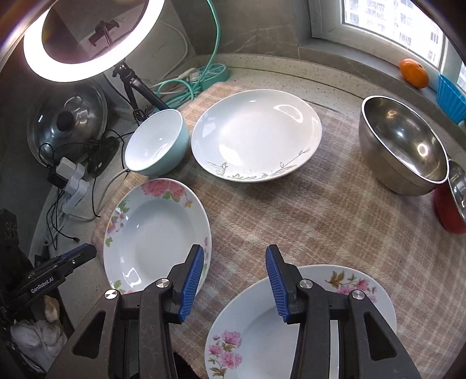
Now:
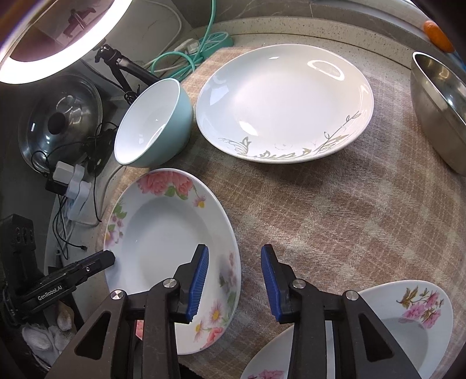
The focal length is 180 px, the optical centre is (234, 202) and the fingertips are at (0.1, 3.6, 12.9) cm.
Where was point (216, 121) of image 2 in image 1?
[205, 148]
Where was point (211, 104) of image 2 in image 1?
[203, 136]
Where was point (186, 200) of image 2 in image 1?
[178, 202]
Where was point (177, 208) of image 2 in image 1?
[171, 207]
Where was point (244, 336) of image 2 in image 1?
[212, 307]
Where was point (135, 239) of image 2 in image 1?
[134, 230]
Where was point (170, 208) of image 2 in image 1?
[165, 207]
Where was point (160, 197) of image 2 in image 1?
[158, 198]
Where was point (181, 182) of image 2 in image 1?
[176, 189]
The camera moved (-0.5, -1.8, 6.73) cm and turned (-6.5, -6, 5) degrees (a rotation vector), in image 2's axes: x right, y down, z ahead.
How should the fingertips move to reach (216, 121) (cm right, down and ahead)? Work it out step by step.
Match in image 1: (205, 148)
Lens distortion: small
Without the rotation = (205, 148) rotated by (6.5, 6, -5) degrees = (218, 128)
Parallax in y = 128 − 121 = 7 px, too small to triangulate
Depth ≈ 16.8 cm
Right of the camera ≈ -1.8 cm
Down from the camera ≈ -8.2 cm
Offset = (right, down, depth) − fingertips = (-1.8, -8.2, 16.8) − (0.1, 3.6, 12.9) = (-1.9, -11.8, 3.9) cm
If I closed now, would that point be between the fingertips? no
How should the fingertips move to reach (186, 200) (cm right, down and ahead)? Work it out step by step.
Match in image 1: (178, 202)
Lens distortion: small
Without the rotation = (178, 202) rotated by (6.5, 6, -5) degrees = (197, 186)
Parallax in y = 186 − 200 = -14 px
Pixels from centre = 186 − 202 = -16 px
Depth = (focal length × move down − pixels from centre × move ahead) / parallax = (180 × (-1.8) − (-16) × 6.73) / (-14) = (-324 − (-107.68)) / (-14) = -216.32 / (-14) = 15.5 cm
Right of the camera = (x − centre x) × depth / focal length = (186 − 234) × 15.5 / 180 = -4.1 cm
Down from the camera = (y − centre y) × depth / focal length = (200 − 202) × 15.5 / 180 = -0.2 cm
Offset = (right, down, depth) − fingertips = (-4.1, -0.2, 15.5) − (0.1, 3.6, 12.9) = (-4.2, -3.8, 2.6) cm
If I closed now, would that point be between the fingertips? no
